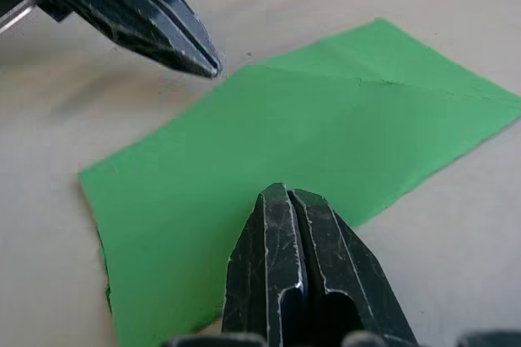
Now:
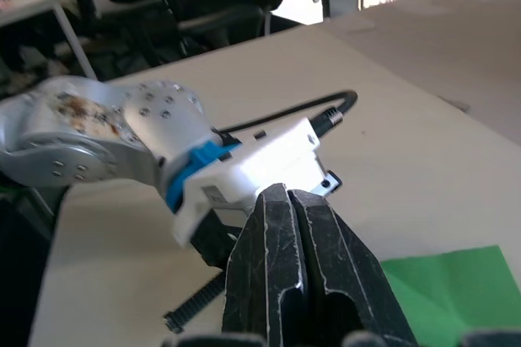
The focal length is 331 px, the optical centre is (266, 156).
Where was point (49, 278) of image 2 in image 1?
out of view
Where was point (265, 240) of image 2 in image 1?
on the gripper
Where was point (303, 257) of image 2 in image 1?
on the gripper
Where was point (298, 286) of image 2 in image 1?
on the gripper
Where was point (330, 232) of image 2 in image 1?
on the gripper
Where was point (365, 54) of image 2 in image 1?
out of view
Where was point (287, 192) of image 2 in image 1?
on the gripper
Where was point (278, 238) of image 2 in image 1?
on the gripper
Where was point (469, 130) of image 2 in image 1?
out of view
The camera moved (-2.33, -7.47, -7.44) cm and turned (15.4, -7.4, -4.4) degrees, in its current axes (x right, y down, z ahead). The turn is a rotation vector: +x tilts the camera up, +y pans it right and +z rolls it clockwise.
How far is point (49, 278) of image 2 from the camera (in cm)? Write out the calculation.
Match in image 1: out of view, so can't triangulate
Depth by eye ~ 24.9 cm
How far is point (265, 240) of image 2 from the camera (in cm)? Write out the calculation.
Match in image 1: it moves with the camera, so can't triangulate
Depth by eye ~ 6.6 cm
